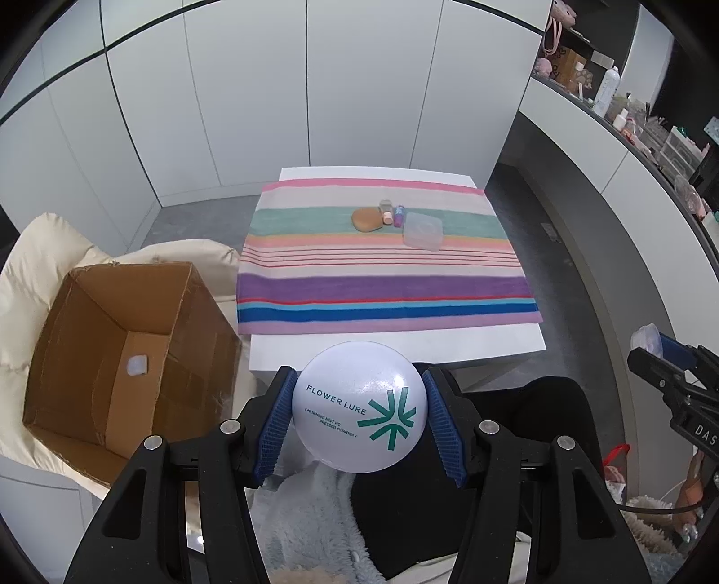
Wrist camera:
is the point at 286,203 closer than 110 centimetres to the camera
Yes
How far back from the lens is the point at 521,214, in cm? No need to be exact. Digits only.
137
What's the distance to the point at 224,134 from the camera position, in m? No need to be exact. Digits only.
0.95
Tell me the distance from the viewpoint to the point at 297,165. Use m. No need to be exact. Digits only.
1.15
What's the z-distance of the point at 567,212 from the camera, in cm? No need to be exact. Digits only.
125
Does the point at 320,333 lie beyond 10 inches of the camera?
Yes
